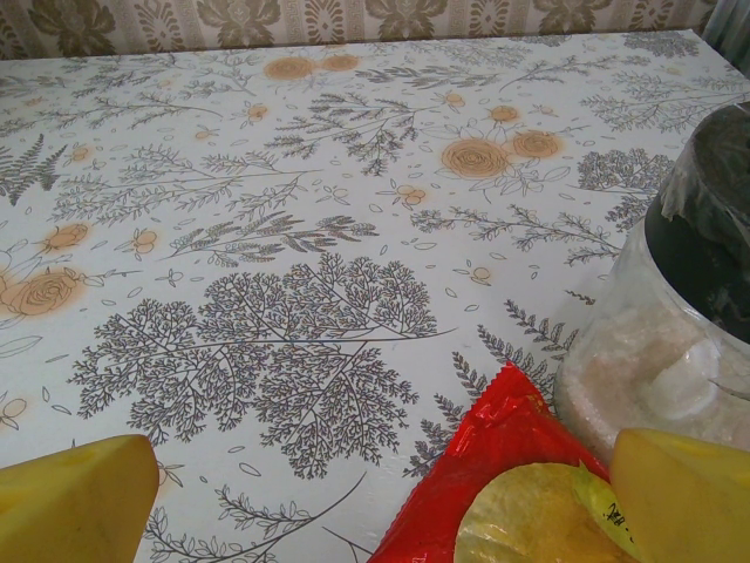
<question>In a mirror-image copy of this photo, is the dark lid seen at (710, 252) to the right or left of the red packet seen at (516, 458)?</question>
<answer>left</answer>
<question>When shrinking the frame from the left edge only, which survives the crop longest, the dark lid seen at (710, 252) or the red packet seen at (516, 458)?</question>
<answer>the dark lid</answer>
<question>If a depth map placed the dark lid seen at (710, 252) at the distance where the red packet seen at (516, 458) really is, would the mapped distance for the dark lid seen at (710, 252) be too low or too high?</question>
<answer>too high</answer>
